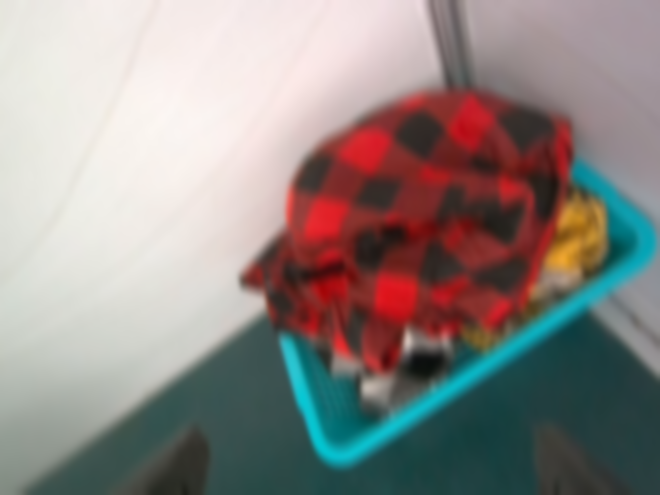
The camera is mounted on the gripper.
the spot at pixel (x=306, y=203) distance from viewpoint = 34.6 cm
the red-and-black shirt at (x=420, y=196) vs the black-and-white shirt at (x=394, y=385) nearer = the red-and-black shirt
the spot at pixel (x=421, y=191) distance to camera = 29.1 cm
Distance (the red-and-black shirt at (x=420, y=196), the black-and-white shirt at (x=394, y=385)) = 18.2 cm
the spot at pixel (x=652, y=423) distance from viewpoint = 28.1 cm
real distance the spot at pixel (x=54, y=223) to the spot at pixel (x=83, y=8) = 20.5 cm
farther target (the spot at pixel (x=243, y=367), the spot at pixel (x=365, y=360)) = the spot at pixel (x=243, y=367)
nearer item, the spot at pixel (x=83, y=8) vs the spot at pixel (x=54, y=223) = the spot at pixel (x=83, y=8)
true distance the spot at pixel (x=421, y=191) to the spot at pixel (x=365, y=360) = 15.7 cm
